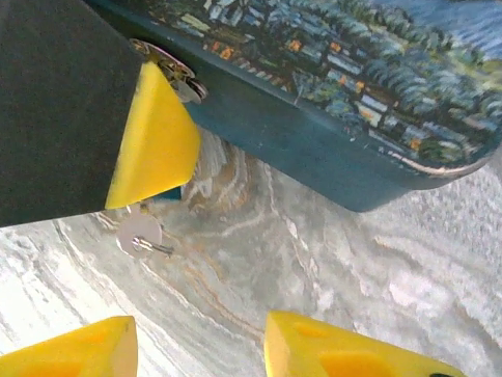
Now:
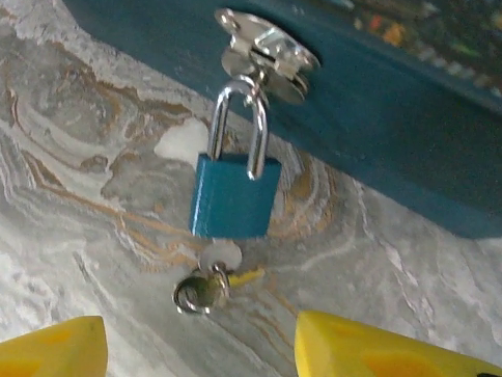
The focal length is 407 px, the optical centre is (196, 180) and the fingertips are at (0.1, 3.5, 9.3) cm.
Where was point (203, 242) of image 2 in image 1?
[149, 212]
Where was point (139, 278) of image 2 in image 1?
[101, 238]
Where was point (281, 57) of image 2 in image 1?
[175, 69]
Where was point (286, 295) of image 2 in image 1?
[210, 254]
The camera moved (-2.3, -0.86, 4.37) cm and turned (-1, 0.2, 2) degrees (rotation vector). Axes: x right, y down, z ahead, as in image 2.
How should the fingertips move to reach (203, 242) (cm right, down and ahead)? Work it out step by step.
Same point in image 1: (149, 212)
Lens distortion: small
With the camera's turn undone = (149, 212) rotated by (1, -0.2, -2) degrees = (149, 207)
Parallax in x = 149 - 203 = -54 px
Pixels from centre = 149 - 196 = -47 px
Depth = (focal length · move right - pixels from centre · move ahead) / parallax = (407 · (-2.3) - (-47) · 4.37) / (-54) = (-936.1 - (-205.39)) / (-54) = -730.71 / (-54) = 13.5 cm
Right of the camera = (x - centre x) · depth / focal length = (203 - 196) · 13.5 / 407 = 0.2 cm
Down from the camera = (y - centre y) · depth / focal length = (242 - 180) · 13.5 / 407 = 2.1 cm
Offset = (right, down, depth) - fingertips = (0.2, 2.1, 13.5) - (0.1, 3.5, 9.3) = (0.1, -1.4, 4.2) cm
Is that point where the fingertips would close? no
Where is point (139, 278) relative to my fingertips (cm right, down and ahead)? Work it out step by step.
Same point in image 1: (101, 238)
Lens distortion: small
With the camera's turn undone = (101, 238) rotated by (1, -0.2, -2) degrees = (102, 234)
Parallax in y = 234 - 278 = -44 px
Pixels from centre = 234 - 180 = 54 px
Depth = (focal length · move down - pixels from centre · move ahead) / parallax = (407 · (-0.86) - 54 · 4.37) / (-44) = (-350.02 - 235.98) / (-44) = -586 / (-44) = 13.3 cm
Right of the camera = (x - centre x) · depth / focal length = (139 - 196) · 13.3 / 407 = -1.9 cm
Down from the camera = (y - centre y) · depth / focal length = (278 - 180) · 13.3 / 407 = 3.2 cm
Offset = (right, down, depth) - fingertips = (-1.9, 3.2, 13.3) - (0.1, 3.5, 9.3) = (-2.0, -0.3, 4.0) cm
Is that point where the fingertips would close? no
